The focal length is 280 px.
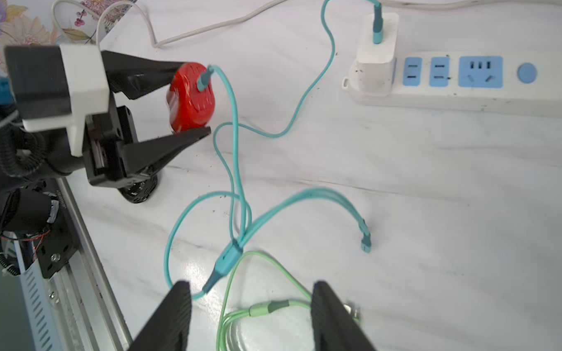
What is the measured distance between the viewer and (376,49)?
0.26m

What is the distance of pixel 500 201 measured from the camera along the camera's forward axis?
10.88 inches

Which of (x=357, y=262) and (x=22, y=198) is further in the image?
(x=22, y=198)

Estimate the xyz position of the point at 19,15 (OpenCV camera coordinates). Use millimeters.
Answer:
(-535, -304, 480)

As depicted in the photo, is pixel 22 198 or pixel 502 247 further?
pixel 22 198

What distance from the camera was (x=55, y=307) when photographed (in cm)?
38.9

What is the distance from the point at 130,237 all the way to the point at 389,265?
33.2 cm

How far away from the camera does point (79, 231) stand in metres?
0.42

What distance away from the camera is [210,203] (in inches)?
14.26

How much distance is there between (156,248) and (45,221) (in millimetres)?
223

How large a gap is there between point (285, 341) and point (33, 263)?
0.43m

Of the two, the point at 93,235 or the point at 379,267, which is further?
the point at 93,235

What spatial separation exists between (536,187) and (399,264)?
13.2 centimetres

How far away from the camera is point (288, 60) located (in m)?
0.39

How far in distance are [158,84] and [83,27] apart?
0.53 meters

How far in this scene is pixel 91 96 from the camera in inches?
5.42

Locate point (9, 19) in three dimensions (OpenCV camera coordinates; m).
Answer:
(-0.549, -0.293, 0.474)

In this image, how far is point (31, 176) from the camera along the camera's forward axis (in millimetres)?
201

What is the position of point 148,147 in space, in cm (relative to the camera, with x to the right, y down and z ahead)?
(-10.8, -2.1, 21.2)

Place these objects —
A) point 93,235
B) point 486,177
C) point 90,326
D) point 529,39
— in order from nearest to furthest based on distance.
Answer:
point 486,177 < point 529,39 < point 90,326 < point 93,235

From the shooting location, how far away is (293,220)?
325 mm

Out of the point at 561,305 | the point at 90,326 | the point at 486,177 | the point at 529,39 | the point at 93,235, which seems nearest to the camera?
the point at 561,305

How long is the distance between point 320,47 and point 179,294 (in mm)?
366
